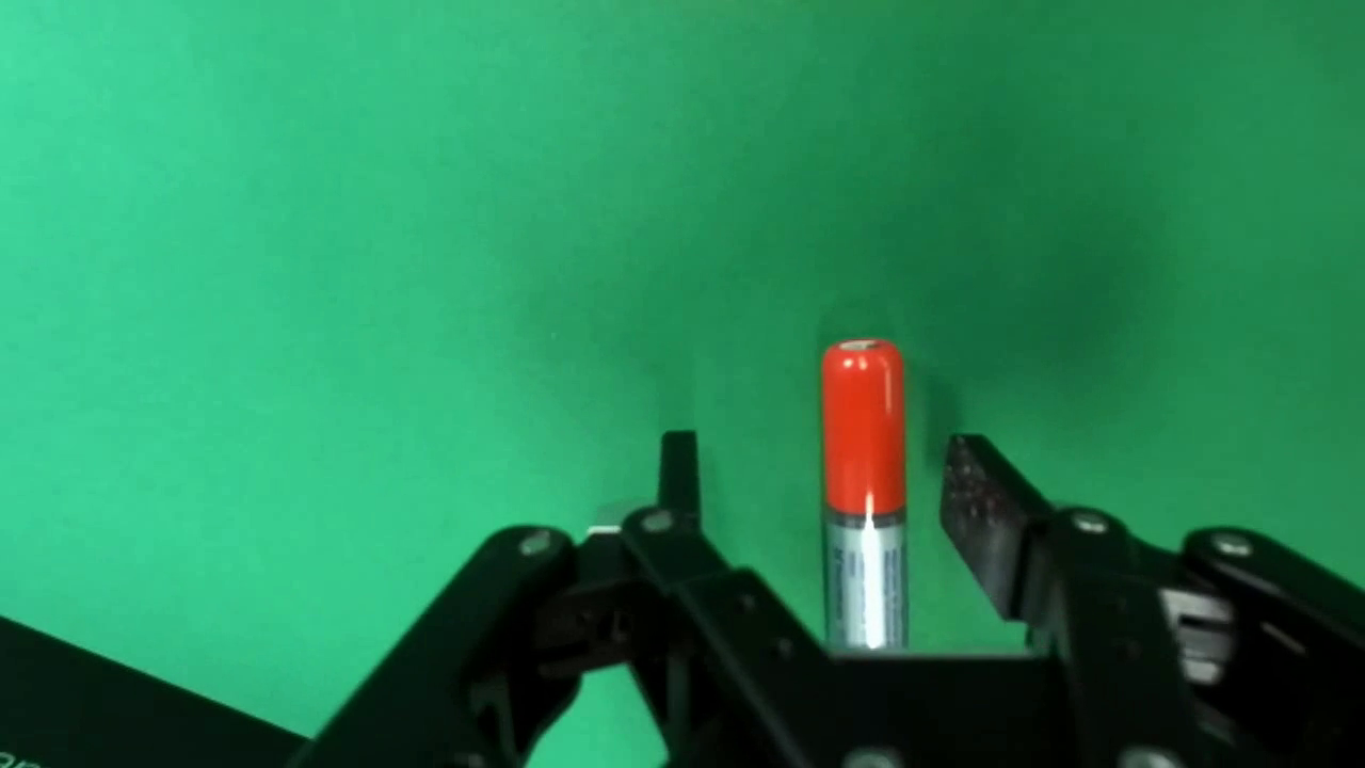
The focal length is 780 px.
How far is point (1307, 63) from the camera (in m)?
0.155
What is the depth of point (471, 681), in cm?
8.9
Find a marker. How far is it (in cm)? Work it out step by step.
Location: (865, 366)
Opposite edges: (826, 495), (905, 493)
Apparent size = sqrt((905 - 826)**2 + (495 - 493)**2) = 79 px
Physical size ~ 1.7 cm
Depth = focal length * physical size / apparent size = 780 * 1.7 / 79 = 16.8 cm
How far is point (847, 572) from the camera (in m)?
0.177
